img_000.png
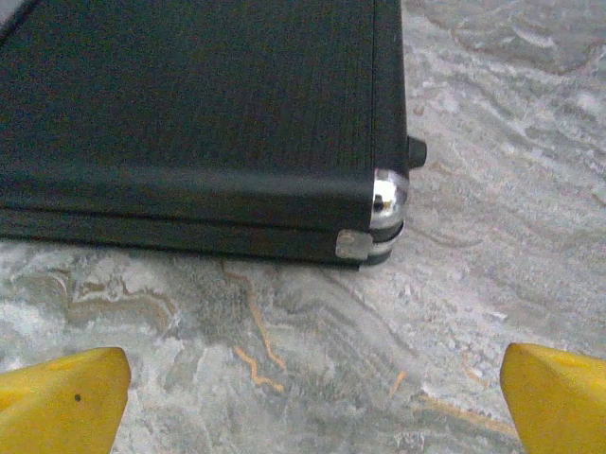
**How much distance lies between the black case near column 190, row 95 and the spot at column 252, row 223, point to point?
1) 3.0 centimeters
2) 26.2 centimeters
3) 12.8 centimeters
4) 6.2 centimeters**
4

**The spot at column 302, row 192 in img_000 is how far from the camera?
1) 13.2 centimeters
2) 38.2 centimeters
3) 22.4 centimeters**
1

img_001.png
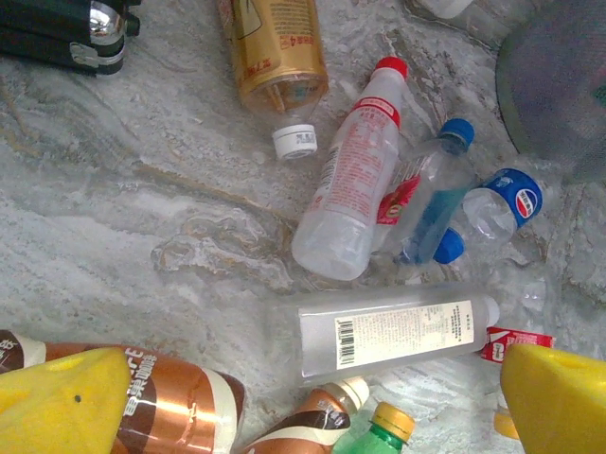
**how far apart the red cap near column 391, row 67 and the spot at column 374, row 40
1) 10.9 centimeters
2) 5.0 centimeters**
2

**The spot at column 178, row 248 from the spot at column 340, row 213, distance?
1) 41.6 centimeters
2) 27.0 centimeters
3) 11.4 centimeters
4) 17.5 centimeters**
3

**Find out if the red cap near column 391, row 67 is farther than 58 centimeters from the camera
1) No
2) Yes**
1

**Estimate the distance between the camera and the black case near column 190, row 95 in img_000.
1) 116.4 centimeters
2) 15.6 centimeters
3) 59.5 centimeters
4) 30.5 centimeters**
2

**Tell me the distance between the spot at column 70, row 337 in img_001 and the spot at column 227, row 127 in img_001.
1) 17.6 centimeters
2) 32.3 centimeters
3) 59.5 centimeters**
1

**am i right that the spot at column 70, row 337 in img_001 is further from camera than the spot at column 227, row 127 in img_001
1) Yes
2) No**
2

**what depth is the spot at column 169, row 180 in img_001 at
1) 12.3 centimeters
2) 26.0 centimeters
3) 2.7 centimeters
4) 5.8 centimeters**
2

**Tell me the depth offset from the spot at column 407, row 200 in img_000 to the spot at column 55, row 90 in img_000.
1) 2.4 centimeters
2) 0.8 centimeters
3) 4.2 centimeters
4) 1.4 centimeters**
1

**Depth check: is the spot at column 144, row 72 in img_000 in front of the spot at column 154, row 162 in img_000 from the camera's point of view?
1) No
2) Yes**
1

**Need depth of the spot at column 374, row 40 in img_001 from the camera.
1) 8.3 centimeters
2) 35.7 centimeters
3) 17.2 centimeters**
2

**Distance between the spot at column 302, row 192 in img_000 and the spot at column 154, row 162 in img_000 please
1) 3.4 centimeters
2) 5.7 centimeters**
2

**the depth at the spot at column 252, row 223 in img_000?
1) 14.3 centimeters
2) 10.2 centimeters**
1

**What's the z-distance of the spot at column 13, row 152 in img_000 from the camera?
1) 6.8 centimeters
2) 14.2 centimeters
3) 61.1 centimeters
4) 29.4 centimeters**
2

